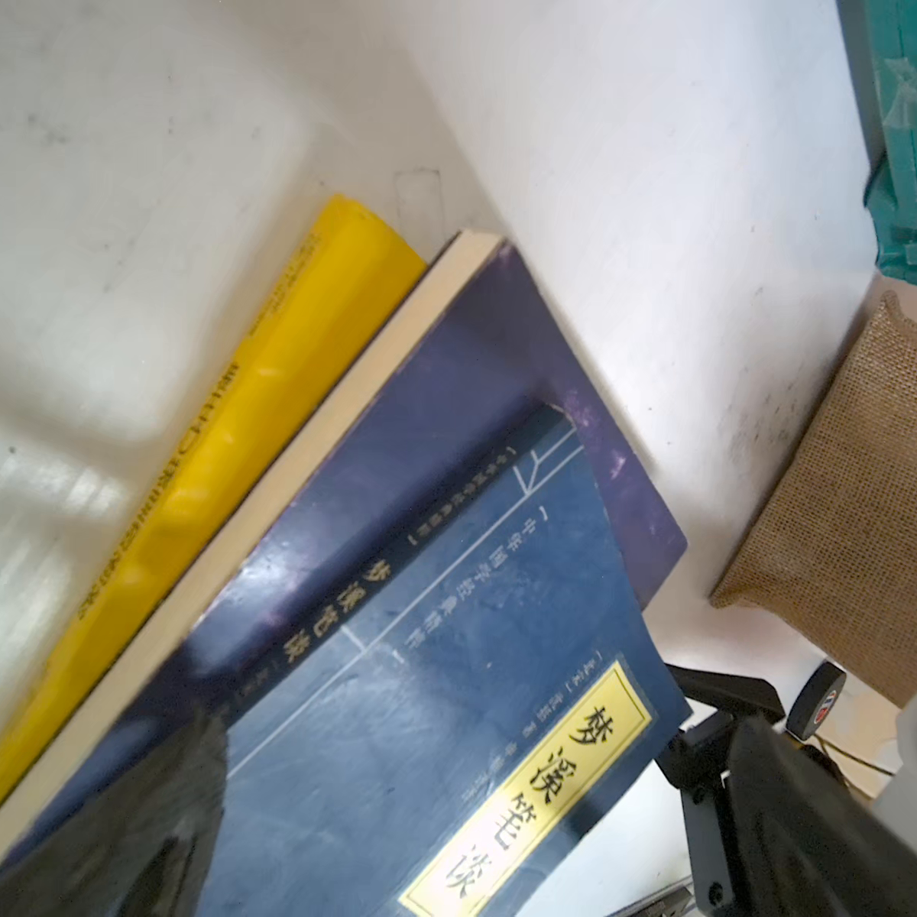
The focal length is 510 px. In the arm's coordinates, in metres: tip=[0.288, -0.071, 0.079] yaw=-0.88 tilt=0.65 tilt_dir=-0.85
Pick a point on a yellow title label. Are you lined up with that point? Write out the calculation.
Yellow title label: at (605, 720)
Spot straight below the gripper: (400, 646)
Offset right in the image: about 0.065 m
Offset up in the image: about -0.060 m
Image right, in the arm's axes = (cos(yaw), sin(yaw)) = (cos(-0.88), sin(-0.88)) = (0.637, -0.771)
Image up, in the arm's axes = (-sin(yaw), cos(yaw)) = (0.771, 0.637)
Move = offset right * image right + offset up * image up = 0.065 * (0.637, -0.771) + (-0.060) * (0.771, 0.637) = (-0.005, -0.088) m
Goal = tip + move = (0.288, -0.071) + (-0.005, -0.088) = (0.283, -0.159) m
Distance to move = sqrt((-0.005)^2 + (-0.088)^2) = 0.088 m
Lined up (within 0.02 m)? 0.088 >= 0.02, so no
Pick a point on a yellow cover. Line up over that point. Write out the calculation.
Yellow cover: at (351, 275)
Spot straight below the gripper: (400, 646)
Offset right in the image: about 0.006 m (as if seen from straight overhead; perspective puts the point's pixel left of the landing spot)
Offset up in the image: about 0.073 m
Image right, in the arm's axes = (cos(yaw), sin(yaw)) = (cos(-0.88), sin(-0.88)) = (0.637, -0.771)
Image up, in the arm's axes = (-sin(yaw), cos(yaw)) = (0.771, 0.637)
Move = offset right * image right + offset up * image up = 0.006 * (0.637, -0.771) + 0.073 * (0.771, 0.637) = (0.060, 0.042) m
Goal = tip + move = (0.288, -0.071) + (0.060, 0.042) = (0.348, -0.029) m
Distance to move = sqrt(0.060^2 + 0.042^2) = 0.073 m
Lined up before the move (within 0.02 m)? 0.073 >= 0.02, so no
